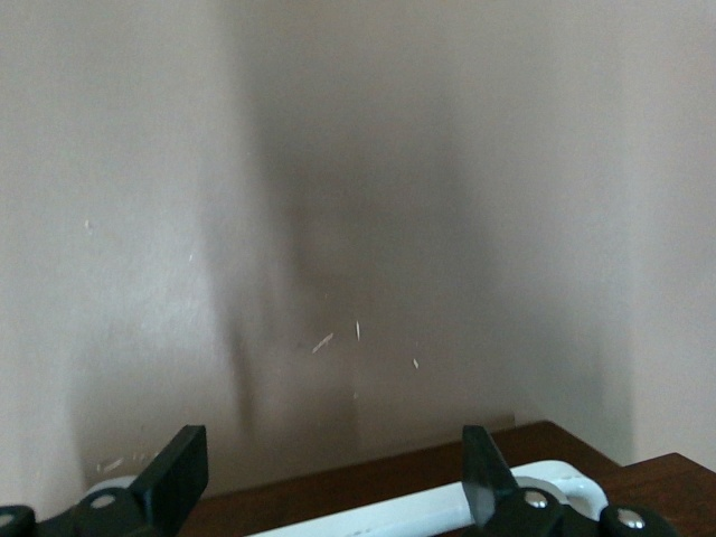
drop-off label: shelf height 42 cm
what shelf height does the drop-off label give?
the label gives a shelf height of 42 cm.

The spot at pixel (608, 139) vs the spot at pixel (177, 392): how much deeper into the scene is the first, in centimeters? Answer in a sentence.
It's 5.6 cm farther away.

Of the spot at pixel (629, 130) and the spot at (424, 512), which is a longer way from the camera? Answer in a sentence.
The spot at pixel (629, 130) lies farther out.

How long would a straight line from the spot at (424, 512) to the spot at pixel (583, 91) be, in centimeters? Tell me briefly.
approx 29.4 cm

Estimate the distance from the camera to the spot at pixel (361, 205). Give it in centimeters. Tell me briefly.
27.7 cm, roughly.

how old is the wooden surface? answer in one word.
unknown

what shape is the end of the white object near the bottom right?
it has a rounded end.

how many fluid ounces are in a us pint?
there are 16 us fluid ounces in a us pint.

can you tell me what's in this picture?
a white object with a rounded end lies on a dark brown wooden surface between black gripper parts, with a scuffed pale wall behind it.

